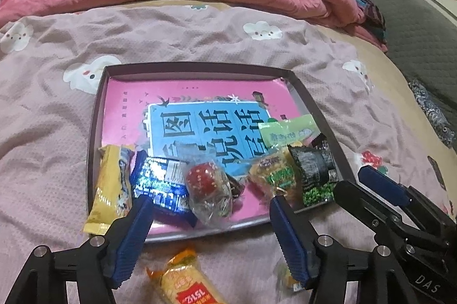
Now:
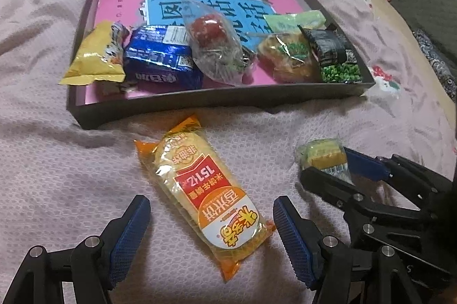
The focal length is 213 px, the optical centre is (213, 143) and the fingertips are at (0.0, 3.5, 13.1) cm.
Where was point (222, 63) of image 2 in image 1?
[213, 211]
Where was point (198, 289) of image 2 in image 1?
out of view
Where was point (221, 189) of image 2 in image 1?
out of view
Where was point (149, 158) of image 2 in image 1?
[157, 283]
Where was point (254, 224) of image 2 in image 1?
out of view
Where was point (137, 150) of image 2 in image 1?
[147, 273]
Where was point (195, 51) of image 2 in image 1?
[191, 200]
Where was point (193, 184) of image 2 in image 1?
[189, 302]
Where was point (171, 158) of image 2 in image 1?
[173, 284]
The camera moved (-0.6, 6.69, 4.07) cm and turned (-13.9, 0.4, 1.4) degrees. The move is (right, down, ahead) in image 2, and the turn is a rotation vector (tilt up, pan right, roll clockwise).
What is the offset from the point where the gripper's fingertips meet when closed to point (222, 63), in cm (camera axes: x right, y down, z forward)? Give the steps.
Same point in image 1: (213, 211)
Lens distortion: too large to triangulate
Depth by eye ~ 13.8 cm
Right of the camera ~ 0.6 cm
Down from the camera ~ -5.4 cm
Offset = (right, down, depth) - fingertips = (0.6, -5.4, 13.8) - (0.0, 3.5, 13.1) = (0.6, -8.9, 0.7) cm
Would closing now pinch that exact spot? no
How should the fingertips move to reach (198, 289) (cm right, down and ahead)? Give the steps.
Same point in image 1: out of view, so can't triangulate
Depth by eye ~ 11.2 cm
Right of the camera ~ -0.9 cm
Down from the camera ~ 9.3 cm
Offset = (right, down, depth) - fingertips = (-0.9, 9.3, 11.2) - (0.0, 3.5, 13.1) = (-0.9, 5.8, -1.9) cm
Would closing now pinch that exact spot? no
